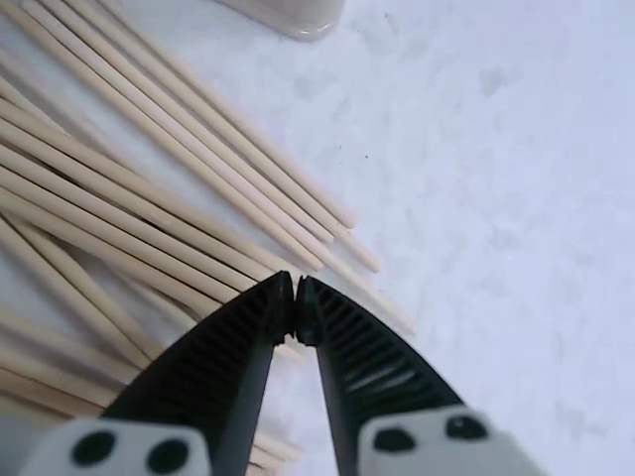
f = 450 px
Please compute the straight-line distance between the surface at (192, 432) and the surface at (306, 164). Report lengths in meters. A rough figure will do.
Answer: 0.13 m
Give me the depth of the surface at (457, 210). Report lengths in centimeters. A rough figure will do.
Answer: 20 cm
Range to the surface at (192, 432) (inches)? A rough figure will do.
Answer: 3 in
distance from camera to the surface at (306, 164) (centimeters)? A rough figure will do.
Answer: 19 cm
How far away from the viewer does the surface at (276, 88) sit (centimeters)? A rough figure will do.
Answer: 20 cm
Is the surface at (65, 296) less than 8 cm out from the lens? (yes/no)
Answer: no
